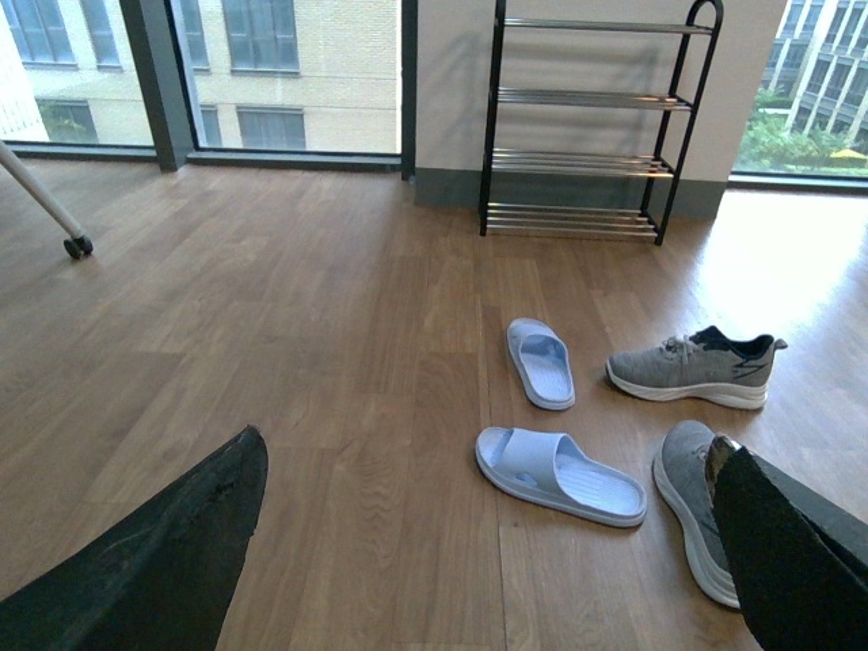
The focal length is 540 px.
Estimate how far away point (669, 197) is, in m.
1.441
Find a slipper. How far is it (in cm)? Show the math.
Pixel: (537, 467)
Opposite edges: (476, 446), (646, 497)
Size in pixels = sqrt((646 - 476)^2 + (497 - 446)^2) = 177 px
Physical size ≈ 23.2 cm
Distance = focal length * physical size / size in pixels = 540 * 23.2 / 177 = 70.8 cm
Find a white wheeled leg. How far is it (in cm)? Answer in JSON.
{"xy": [79, 247], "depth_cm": 135.2}
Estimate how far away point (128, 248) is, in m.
1.402
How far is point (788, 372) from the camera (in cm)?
95.6
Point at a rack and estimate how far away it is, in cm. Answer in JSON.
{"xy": [498, 216], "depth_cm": 158.8}
